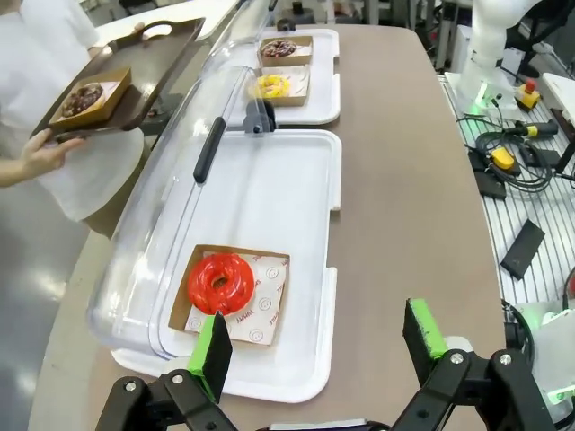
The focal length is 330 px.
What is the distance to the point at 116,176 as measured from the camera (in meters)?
0.760

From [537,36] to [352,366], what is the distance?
10.170ft

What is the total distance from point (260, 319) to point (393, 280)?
0.627 feet

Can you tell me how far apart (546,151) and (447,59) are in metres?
1.983

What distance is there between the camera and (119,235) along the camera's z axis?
1.066 feet

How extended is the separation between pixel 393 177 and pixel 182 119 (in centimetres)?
35.6

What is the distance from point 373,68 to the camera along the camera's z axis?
0.748 m

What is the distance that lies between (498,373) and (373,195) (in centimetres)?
46.2

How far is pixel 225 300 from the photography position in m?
0.406

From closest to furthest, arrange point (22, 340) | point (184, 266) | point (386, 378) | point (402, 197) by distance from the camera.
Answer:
point (386, 378), point (184, 266), point (402, 197), point (22, 340)

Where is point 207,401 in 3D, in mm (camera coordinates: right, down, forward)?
(-23, 52, 81)

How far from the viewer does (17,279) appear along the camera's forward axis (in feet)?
5.120

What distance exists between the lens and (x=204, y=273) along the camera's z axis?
0.428 meters

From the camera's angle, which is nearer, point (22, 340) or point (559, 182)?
point (559, 182)

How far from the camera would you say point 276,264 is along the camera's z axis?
1.486 ft

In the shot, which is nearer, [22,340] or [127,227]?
[127,227]

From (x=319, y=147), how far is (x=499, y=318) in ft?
1.368

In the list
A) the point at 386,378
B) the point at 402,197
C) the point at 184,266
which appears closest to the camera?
the point at 386,378

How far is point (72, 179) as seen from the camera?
2.163 feet

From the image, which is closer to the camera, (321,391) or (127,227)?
(127,227)

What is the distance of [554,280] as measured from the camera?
0.527 m

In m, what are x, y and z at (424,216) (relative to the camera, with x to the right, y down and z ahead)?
(0.221, -0.004, 0.490)

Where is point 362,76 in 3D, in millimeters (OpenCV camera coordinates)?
(186, -348, 729)
